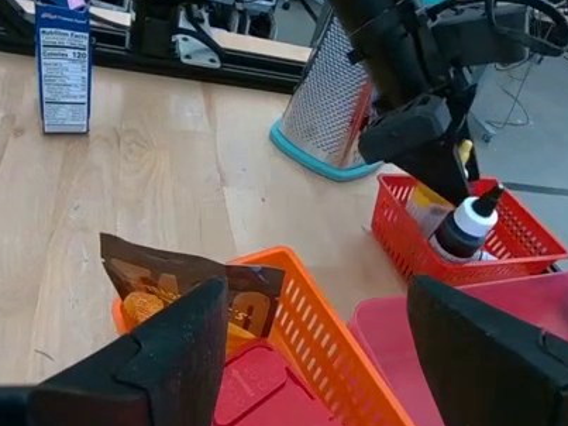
How far left or right should I steer the arm to line up with the brown packet at (155, 271)? (in m) Format: JSON Count right as positive.
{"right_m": -0.061}
Along the tool's pointing axis, how far past the tip is the brown packet at (155, 271)? (in m) Format: JSON
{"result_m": 0.079}
